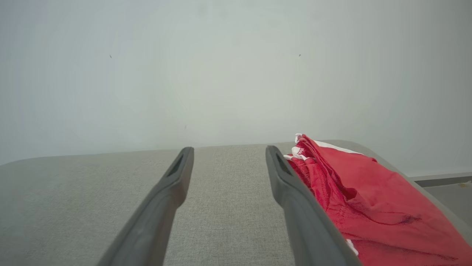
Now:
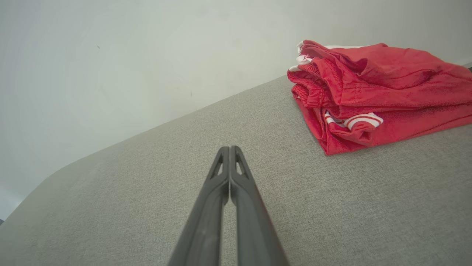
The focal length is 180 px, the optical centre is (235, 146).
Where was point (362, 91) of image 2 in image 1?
[345, 216]
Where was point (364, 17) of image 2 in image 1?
[359, 112]
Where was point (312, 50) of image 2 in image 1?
[308, 148]
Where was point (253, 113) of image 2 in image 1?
[238, 182]
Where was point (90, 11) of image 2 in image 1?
[115, 24]
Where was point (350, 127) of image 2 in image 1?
hidden
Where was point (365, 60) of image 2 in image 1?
[354, 191]
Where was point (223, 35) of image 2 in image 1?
[233, 87]
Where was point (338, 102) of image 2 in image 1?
hidden
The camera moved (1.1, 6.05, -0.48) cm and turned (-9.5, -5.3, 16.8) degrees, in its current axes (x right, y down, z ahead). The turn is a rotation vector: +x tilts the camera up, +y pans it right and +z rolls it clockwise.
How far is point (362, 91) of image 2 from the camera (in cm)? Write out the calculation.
In image 1: (345, 216)
Lens distortion: small
Corrected for the turn = (345, 216) rotated by (9.5, 5.3, -16.8) degrees = (377, 150)
Disparity in y = 150 - 91 = 59 px
Pixels from centre = 150 - 146 = 4 px
Depth = (focal length × move down - pixels from centre × move ahead) / disparity = (180 × 6.05 - 4 × (-0.48)) / 59 = (1089 - (-1.92)) / 59 = 1090.92 / 59 = 18.5 cm
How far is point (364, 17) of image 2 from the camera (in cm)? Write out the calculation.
In image 1: (359, 112)
Lens distortion: too large to triangulate
Depth ≈ 53.2 cm
